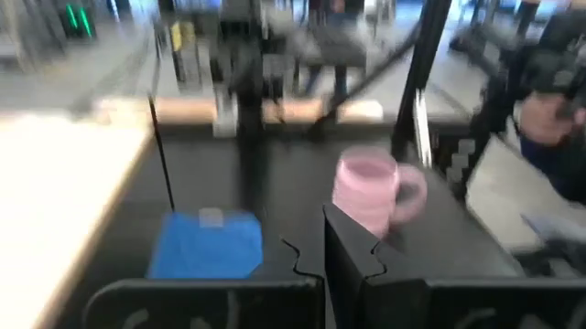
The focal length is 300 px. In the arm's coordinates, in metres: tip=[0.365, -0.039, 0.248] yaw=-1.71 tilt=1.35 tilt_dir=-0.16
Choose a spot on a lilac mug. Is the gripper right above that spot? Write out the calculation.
Lilac mug: pixel (371, 186)
Where the gripper would land: below the picture
Error right in the picture: about 0.097 m
Error up in the picture: about 0.224 m
Picture right, in the arm's axes = (cos(yaw), sin(yaw)) = (cos(-1.71), sin(-1.71)) = (-0.139, -0.990)
Picture up, in the arm's axes = (-sin(yaw), cos(yaw)) = (0.990, -0.139)
Move = error right * picture right + error up * picture up = 0.097 * (-0.139, -0.990) + 0.224 * (0.990, -0.139) = (0.208, -0.127) m
New position = tip + move = (0.365, -0.039) + (0.208, -0.127) = (0.573, -0.166) m
Distance to move = sqrt(0.208^2 + (-0.127)^2) = 0.244 m
Lined up (within 0.02 m)? 0.244 >= 0.02, so no
